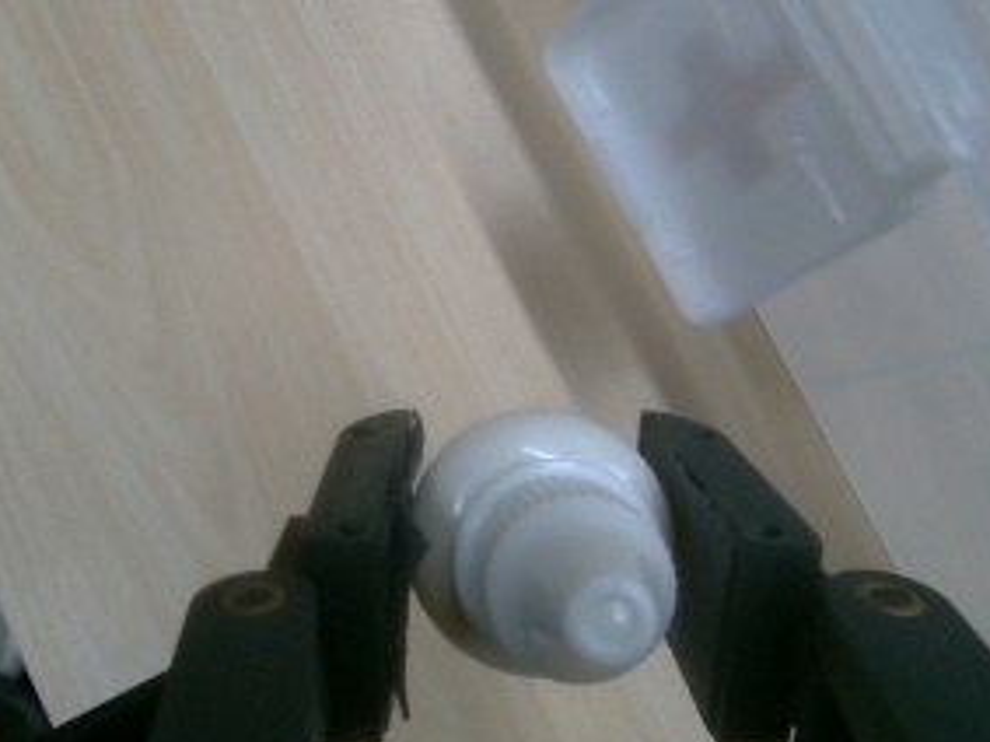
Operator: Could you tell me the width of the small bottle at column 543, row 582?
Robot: 1.0 in.
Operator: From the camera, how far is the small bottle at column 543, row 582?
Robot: 2.9 in.
